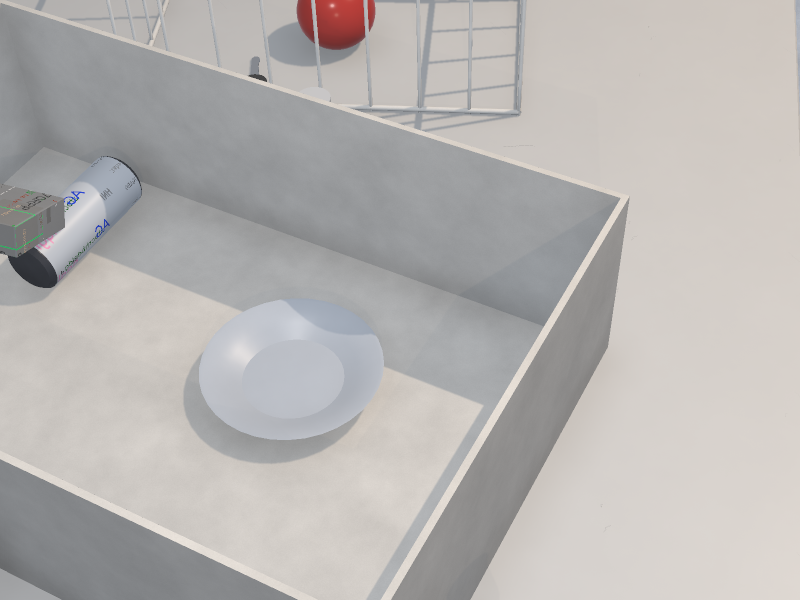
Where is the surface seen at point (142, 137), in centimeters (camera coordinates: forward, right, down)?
(116.1, -23.8, -15.0)

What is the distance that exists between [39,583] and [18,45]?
51.5 centimetres

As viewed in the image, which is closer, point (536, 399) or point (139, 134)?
point (536, 399)

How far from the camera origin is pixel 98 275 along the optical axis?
112.3 cm

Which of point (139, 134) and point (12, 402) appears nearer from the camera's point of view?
point (12, 402)

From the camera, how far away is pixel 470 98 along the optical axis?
1257 mm

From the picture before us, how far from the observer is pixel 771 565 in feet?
2.978

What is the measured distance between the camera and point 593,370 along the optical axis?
103.1cm

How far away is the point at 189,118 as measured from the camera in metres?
1.109

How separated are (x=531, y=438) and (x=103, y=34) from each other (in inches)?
20.37

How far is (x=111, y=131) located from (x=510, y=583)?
0.573 metres

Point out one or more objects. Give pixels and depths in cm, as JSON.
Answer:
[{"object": "can", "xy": [82, 220], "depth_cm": 110.8}]

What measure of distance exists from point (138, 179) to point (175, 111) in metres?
0.084

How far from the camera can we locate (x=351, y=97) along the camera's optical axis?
4.251ft

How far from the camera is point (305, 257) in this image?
44.58 inches

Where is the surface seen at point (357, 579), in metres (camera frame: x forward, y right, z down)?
(0.905, -0.031, 0.201)

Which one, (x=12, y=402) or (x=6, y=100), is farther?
(x=6, y=100)

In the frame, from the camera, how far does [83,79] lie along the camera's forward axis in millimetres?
1145
